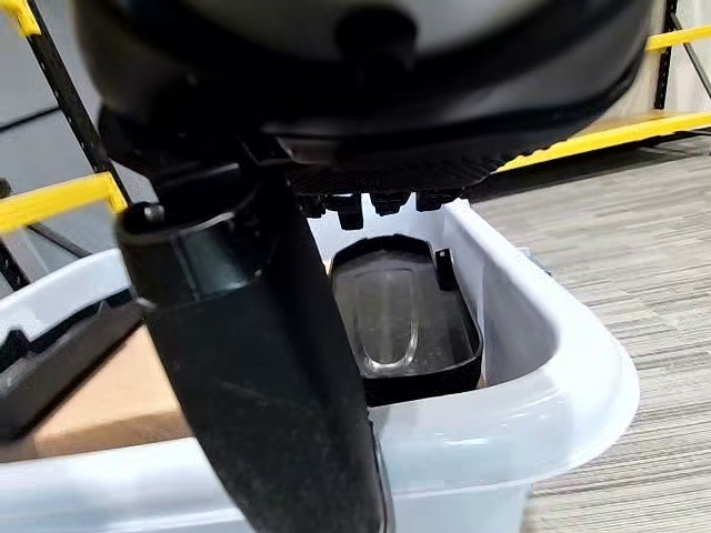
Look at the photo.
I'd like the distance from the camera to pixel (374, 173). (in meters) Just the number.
0.07
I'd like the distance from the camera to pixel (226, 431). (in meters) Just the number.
0.07
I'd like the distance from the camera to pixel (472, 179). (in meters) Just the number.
0.08
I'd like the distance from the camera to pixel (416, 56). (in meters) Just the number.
0.05
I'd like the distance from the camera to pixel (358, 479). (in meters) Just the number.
0.08
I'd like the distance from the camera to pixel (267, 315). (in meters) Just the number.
0.06
